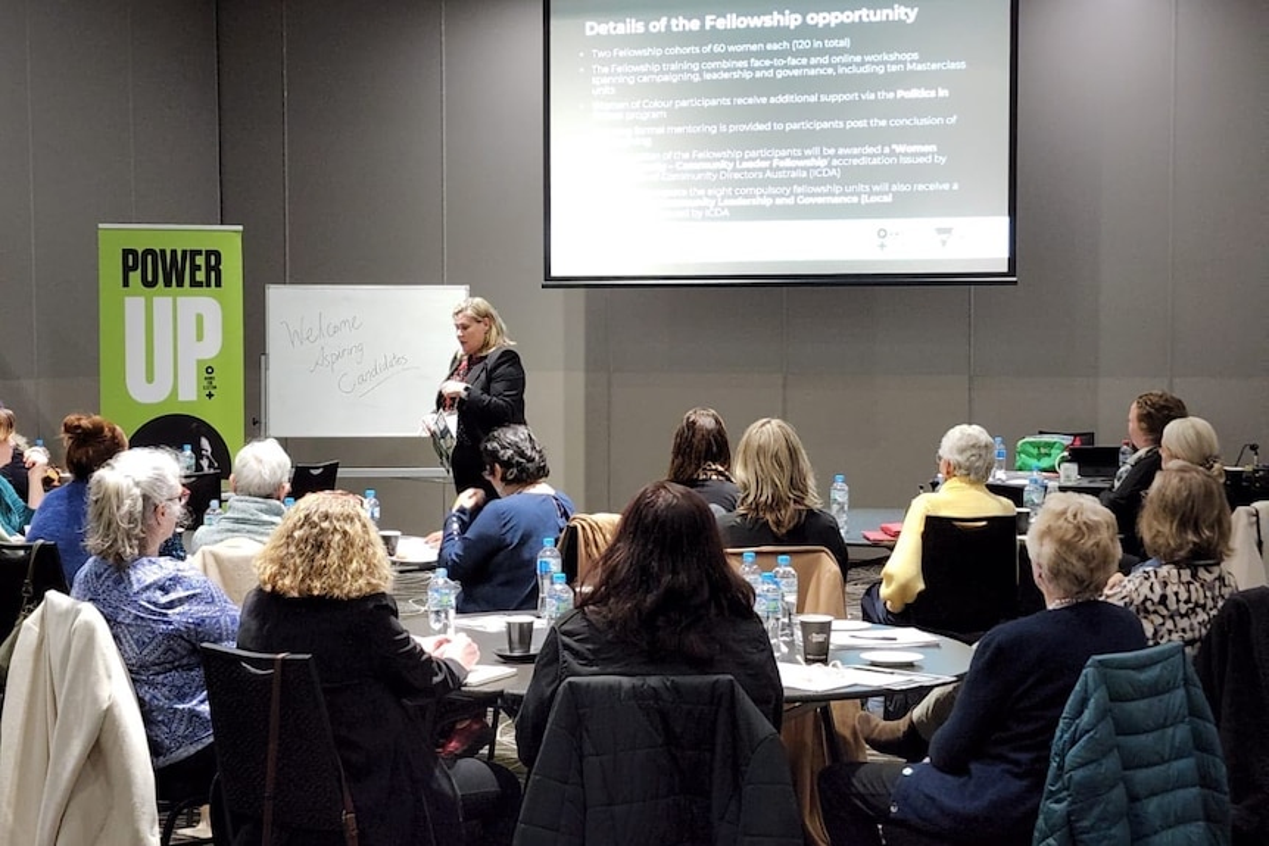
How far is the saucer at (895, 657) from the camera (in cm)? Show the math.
Edge pixels: (861, 658), (923, 658)
Real size ≈ 14.8 cm
Size in pixels = 923 − 861 = 62 px
Focal length ≈ 1420 px
Depth = focal length × real size ÷ size in pixels = 1420 × 14.8 ÷ 62 = 339.0 cm
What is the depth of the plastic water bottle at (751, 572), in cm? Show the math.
Edge pixels: (753, 551), (751, 589)
Real size ≈ 10.2 cm
Size in pixels = √((753 − 751)² + (589 − 551)²) = 38 px
Depth = focal length × real size ÷ size in pixels = 1420 × 10.2 ÷ 38 = 381.2 cm
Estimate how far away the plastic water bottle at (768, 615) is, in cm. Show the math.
Edge pixels: (771, 571), (775, 659)
Real size ≈ 22.3 cm
Size in pixels = √((775 − 771)² + (659 − 571)²) = 88 px
Depth = focal length × real size ÷ size in pixels = 1420 × 22.3 ÷ 88 = 359.8 cm
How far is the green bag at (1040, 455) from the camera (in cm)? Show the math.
Edge pixels: (1015, 443), (1070, 443)
Real size ≈ 28.9 cm
Size in pixels = 1070 − 1015 = 55 px
Depth = focal length × real size ÷ size in pixels = 1420 × 28.9 ÷ 55 = 746.1 cm
